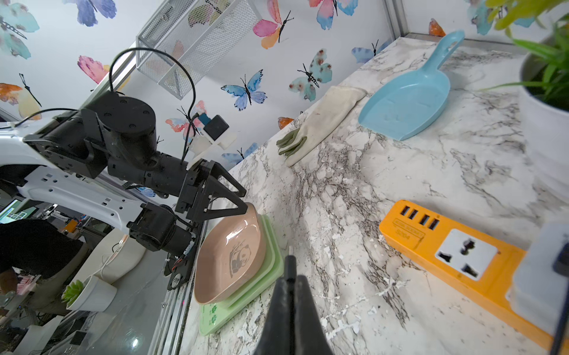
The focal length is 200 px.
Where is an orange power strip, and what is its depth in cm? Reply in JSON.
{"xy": [415, 230], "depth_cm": 21.4}
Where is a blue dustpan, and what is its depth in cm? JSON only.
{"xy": [407, 104], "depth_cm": 37.0}
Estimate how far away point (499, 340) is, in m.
0.16
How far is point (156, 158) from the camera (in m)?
0.29
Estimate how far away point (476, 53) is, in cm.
34.8
